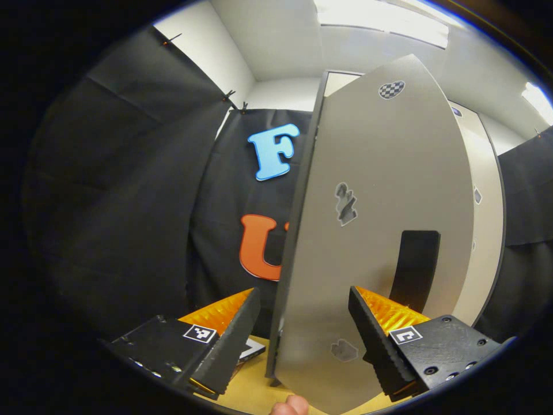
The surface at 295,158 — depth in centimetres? 83.7 cm
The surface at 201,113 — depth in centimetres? 71.0 cm
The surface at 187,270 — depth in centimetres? 71.0 cm
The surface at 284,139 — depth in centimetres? 86.0 cm
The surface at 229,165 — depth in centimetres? 83.6 cm
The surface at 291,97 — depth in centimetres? 143.4 cm
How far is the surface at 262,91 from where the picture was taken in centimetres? 154.5 cm
